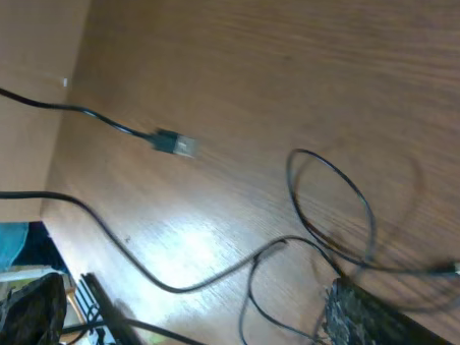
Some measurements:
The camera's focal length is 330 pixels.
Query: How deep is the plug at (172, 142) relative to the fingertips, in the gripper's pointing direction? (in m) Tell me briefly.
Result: About 0.408 metres.
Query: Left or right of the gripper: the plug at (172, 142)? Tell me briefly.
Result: Left, as far as I can tell.
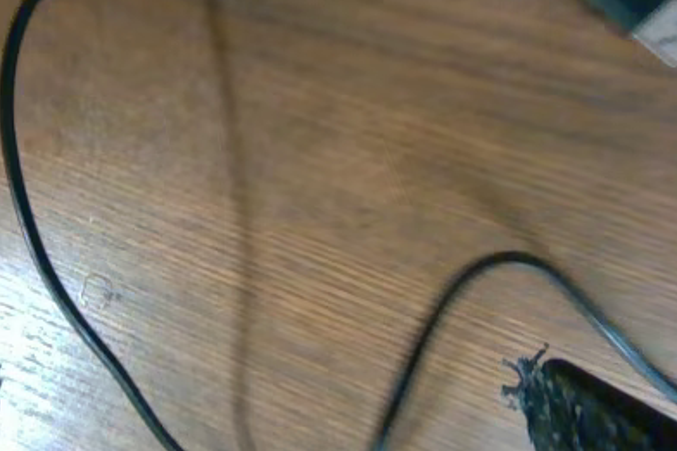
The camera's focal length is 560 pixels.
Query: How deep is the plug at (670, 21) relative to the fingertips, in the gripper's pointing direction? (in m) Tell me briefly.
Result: About 0.080 metres.
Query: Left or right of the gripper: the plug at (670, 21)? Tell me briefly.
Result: Right, as far as I can tell.
